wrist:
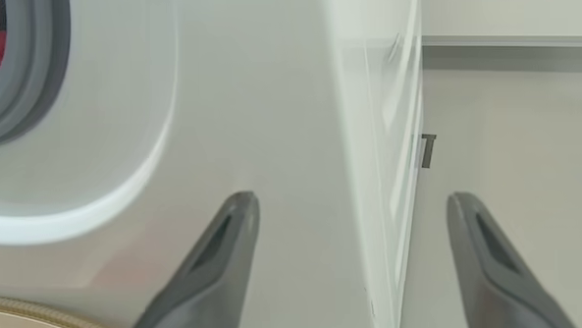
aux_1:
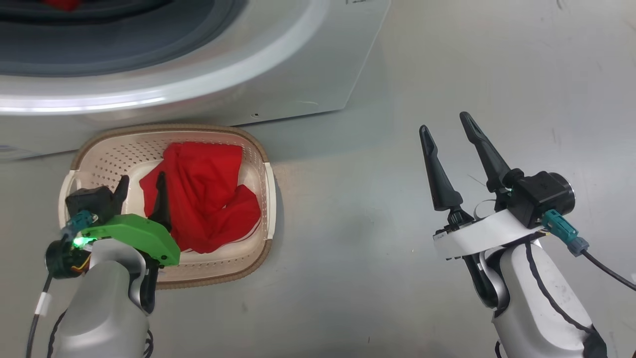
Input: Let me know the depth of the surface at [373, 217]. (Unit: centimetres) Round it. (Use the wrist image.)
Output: approximately 27 centimetres
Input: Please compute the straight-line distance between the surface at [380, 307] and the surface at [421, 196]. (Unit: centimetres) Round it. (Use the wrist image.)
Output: approximately 29 centimetres
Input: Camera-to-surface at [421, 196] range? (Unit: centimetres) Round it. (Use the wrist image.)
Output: approximately 57 centimetres
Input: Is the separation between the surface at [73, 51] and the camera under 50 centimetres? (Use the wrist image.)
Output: yes
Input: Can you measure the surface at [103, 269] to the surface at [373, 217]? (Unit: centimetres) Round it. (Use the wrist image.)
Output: approximately 18 centimetres
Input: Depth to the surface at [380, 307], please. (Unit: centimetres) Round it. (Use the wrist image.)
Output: approximately 31 centimetres
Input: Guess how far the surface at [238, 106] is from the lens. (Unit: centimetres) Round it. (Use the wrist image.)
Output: approximately 21 centimetres
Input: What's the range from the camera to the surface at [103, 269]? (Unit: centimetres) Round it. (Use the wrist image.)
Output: approximately 32 centimetres
